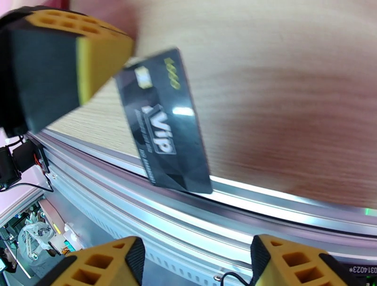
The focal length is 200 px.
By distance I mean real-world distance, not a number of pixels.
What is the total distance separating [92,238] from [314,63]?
50.2 centimetres

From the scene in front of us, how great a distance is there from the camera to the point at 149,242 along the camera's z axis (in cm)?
19.9

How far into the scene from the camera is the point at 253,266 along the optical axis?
0.281ft

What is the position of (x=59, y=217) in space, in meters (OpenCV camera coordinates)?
(-0.512, 0.263, 0.568)

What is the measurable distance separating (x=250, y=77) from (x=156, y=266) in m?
0.26

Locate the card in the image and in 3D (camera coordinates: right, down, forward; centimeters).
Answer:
(163,141), at (-2.0, -0.4, 11.9)

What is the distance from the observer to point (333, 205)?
0.08 metres

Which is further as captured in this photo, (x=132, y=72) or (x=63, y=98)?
(x=132, y=72)

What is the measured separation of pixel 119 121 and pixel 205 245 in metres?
0.12

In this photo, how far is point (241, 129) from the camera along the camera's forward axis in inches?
3.56

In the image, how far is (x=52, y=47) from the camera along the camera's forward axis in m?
0.05

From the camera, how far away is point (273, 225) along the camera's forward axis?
0.354 ft

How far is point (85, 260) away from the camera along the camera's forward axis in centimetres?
5.9

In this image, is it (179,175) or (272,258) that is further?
(179,175)

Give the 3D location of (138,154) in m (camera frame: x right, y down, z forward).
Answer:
(-0.041, 0.005, 0.138)

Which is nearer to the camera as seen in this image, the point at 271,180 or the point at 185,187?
the point at 271,180

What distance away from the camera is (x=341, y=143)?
0.07m

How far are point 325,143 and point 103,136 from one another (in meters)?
0.16
